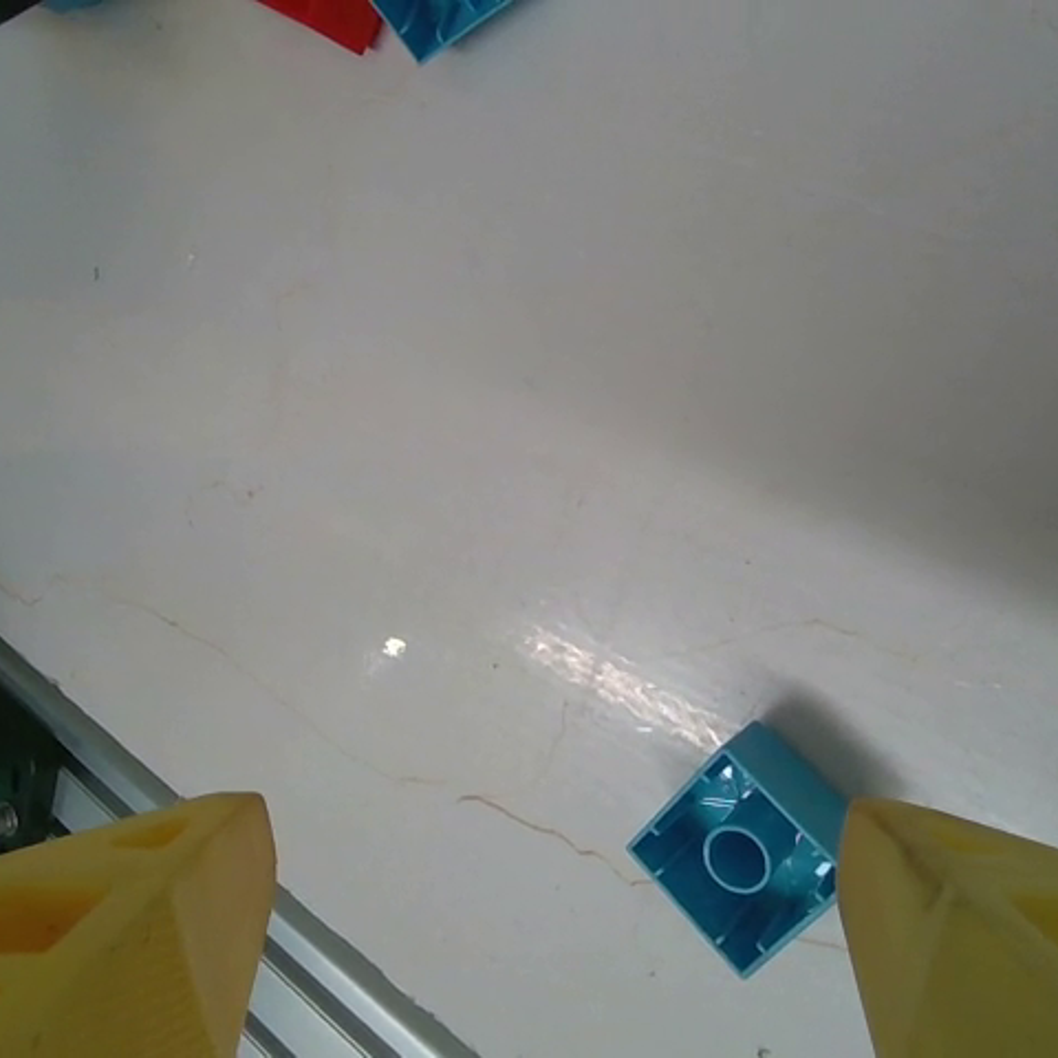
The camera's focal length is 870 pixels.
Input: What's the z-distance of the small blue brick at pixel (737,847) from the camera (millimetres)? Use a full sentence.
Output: The camera is separated from the small blue brick at pixel (737,847) by 162mm.
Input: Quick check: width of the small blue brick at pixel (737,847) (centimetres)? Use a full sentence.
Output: The breadth of the small blue brick at pixel (737,847) is about 3.7cm.
